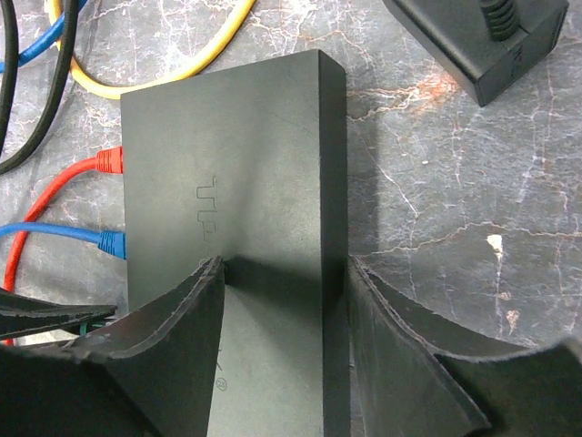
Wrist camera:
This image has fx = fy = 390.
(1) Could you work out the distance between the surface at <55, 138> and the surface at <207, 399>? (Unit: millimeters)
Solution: 212 millimeters
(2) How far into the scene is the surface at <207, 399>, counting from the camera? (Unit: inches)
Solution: 4.2 inches
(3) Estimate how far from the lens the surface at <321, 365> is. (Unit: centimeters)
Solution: 13.4 centimeters
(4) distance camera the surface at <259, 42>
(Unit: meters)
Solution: 0.169 meters
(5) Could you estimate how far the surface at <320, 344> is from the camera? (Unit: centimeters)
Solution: 13.3 centimeters
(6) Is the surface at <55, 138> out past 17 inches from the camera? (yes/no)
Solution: No
